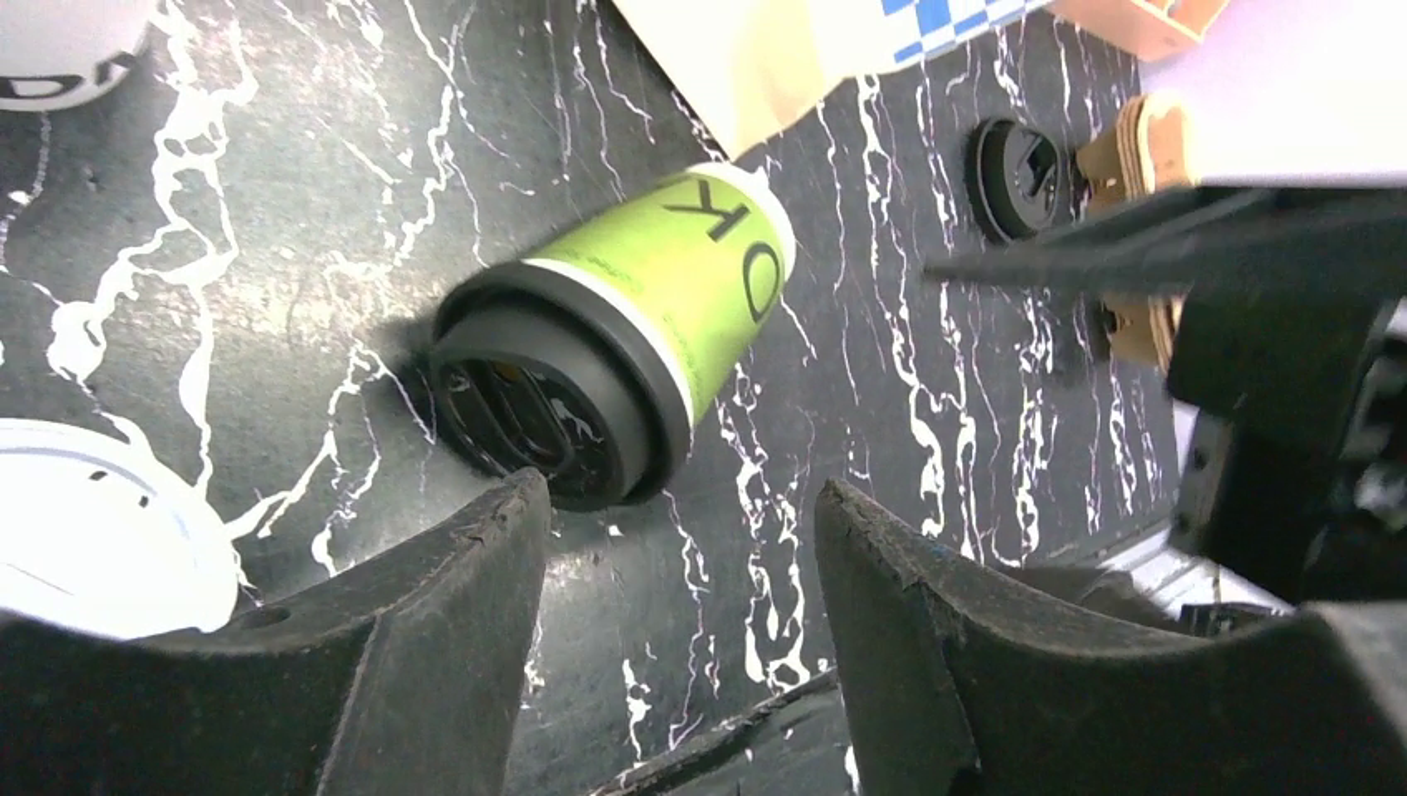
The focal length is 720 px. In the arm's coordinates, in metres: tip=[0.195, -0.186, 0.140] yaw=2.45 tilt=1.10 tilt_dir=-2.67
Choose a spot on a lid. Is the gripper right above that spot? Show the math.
Lid: pixel (120, 564)
Spot straight below the gripper: (456, 479)
Error right in the image ≈ -0.092 m
Error up in the image ≈ -0.022 m
Image right, in the arm's axes = (cos(yaw), sin(yaw)) = (cos(2.45), sin(2.45)) = (-0.770, 0.638)
Image up, in the arm's axes = (-sin(yaw), cos(yaw)) = (-0.638, -0.770)
Move = error right × image right + error up × image up = -0.092 × (-0.770, 0.638) + (-0.022) × (-0.638, -0.770) = (0.085, -0.042) m
Goal = tip + move = (0.195, -0.186) + (0.085, -0.042) = (0.280, -0.228) m
Length of the move = √(0.085² + (-0.042)²) = 0.095 m
Lined up (within 0.02 m)? 0.095 ≥ 0.02, so no
